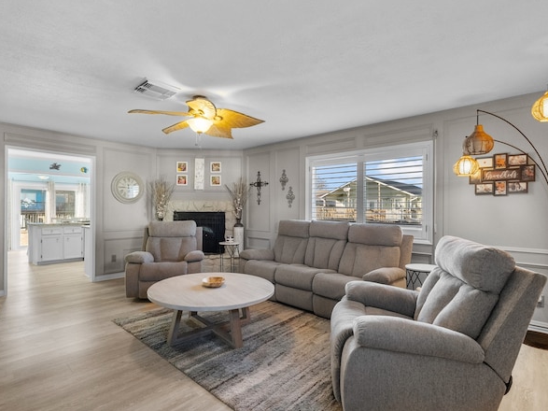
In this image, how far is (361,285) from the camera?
252 centimetres

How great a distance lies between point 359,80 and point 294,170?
2.49m

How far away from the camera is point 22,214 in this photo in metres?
8.40

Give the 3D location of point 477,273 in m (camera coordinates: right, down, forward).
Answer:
(1.08, 0.36, 1.60)

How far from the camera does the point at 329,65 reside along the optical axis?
2531mm

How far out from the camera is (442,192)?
3696 millimetres

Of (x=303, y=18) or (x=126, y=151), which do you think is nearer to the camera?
(x=303, y=18)

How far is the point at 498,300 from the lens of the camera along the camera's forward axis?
5.14 feet

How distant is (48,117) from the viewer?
3841mm

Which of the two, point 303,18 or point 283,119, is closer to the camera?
point 303,18

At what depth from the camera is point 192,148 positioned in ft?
19.3

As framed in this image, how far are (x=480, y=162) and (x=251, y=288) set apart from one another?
2.92 m

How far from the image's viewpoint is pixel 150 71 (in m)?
2.56

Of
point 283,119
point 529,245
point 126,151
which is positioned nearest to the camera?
point 529,245

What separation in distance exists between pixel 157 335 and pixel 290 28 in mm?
2891

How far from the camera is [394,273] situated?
3.13 m

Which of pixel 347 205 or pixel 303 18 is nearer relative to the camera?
pixel 303 18

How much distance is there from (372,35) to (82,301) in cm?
449

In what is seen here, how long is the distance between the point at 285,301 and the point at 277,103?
2456 mm

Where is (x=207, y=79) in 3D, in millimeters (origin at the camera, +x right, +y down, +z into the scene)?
(-619, -1166, 2765)

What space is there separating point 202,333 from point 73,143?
156 inches

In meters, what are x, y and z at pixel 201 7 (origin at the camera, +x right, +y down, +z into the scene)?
(-0.43, -1.18, 1.77)

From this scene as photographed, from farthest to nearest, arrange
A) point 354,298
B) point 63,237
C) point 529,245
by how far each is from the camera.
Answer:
point 63,237 → point 529,245 → point 354,298
